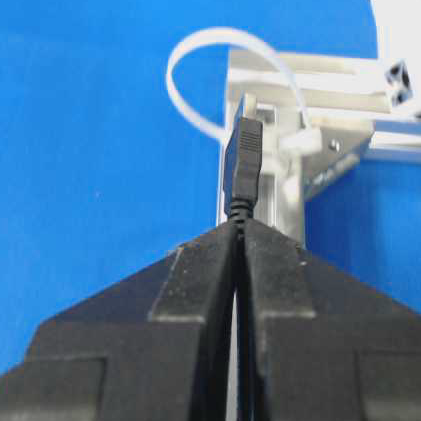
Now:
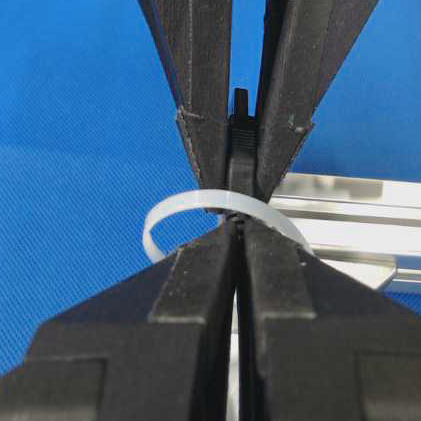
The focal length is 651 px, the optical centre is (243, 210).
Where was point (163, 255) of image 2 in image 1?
[179, 101]
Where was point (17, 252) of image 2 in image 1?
[53, 126]
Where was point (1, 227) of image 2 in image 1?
[39, 107]
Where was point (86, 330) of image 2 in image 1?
on the gripper
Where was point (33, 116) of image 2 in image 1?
[63, 20]
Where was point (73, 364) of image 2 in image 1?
on the gripper
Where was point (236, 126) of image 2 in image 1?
moved
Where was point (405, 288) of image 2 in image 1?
[384, 156]
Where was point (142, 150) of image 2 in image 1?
[158, 48]
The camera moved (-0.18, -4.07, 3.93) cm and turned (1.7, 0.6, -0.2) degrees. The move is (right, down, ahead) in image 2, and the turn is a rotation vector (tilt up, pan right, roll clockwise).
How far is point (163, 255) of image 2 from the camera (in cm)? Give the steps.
In image 1: (179, 101)
Lens distortion: small
Without the rotation = (179, 101) rotated by (-1.7, -0.6, 0.2) degrees = (173, 120)
Disparity in y = 120 - 255 = -135 px
Pixels from centre = 120 - 210 = -90 px
Depth = (focal length * move down - pixels from centre * move ahead) / disparity = (651 * (-4.07) - (-90) * 3.93) / (-135) = (-2649.57 - (-353.7)) / (-135) = -2295.87 / (-135) = 17.0 cm
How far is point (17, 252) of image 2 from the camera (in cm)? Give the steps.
In image 1: (53, 126)
Lens distortion: small
Without the rotation = (53, 126) rotated by (-1.7, -0.6, 0.2) degrees = (46, 145)
Disparity in y = 145 - 252 = -107 px
Pixels from centre = 145 - 210 = -65 px
Depth = (focal length * move down - pixels from centre * move ahead) / disparity = (651 * (-4.07) - (-65) * 3.93) / (-107) = (-2649.57 - (-255.45)) / (-107) = -2394.12 / (-107) = 22.4 cm
